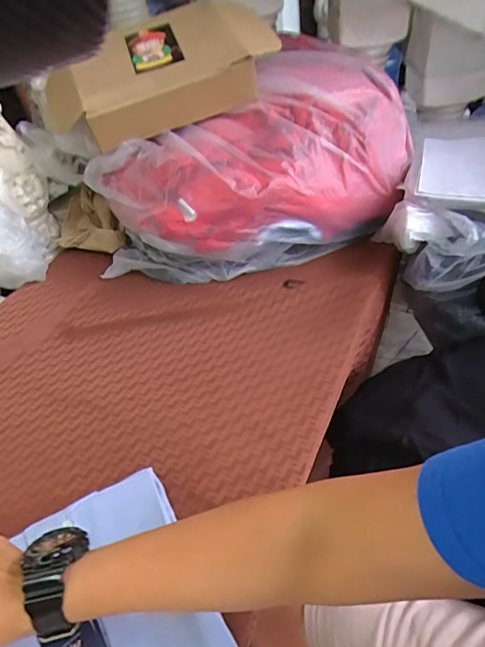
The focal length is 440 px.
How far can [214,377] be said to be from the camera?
2.103ft

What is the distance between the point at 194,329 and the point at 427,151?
0.546 meters

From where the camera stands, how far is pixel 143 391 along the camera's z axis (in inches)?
25.15

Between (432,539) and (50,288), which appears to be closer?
(432,539)

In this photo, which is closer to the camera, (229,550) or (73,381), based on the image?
(229,550)

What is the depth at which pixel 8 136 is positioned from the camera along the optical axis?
0.777 metres

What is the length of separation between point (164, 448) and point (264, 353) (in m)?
0.205

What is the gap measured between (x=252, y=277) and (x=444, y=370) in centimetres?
33.3

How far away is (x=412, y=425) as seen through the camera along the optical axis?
56.2 centimetres

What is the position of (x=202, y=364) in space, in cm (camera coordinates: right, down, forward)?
(-6.1, 6.3, 66.3)

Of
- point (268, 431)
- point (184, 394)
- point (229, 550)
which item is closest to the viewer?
point (229, 550)

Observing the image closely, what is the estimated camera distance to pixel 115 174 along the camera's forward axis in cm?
71.2

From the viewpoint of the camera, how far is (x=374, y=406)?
64.5 centimetres

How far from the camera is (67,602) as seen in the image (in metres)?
0.318

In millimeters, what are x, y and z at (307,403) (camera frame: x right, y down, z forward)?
(88, 108, 588)

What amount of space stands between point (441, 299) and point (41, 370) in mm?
648

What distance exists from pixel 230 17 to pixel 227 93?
9.9cm

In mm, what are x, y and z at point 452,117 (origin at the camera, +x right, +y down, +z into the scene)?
(461, -450, 952)

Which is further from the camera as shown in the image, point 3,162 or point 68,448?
point 3,162

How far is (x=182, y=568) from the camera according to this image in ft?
1.038

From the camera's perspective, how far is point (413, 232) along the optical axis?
64.7 centimetres

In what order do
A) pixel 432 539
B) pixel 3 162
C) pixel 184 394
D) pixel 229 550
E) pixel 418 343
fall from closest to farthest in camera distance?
pixel 432 539 < pixel 229 550 < pixel 184 394 < pixel 3 162 < pixel 418 343

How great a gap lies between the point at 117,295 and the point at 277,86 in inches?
17.40
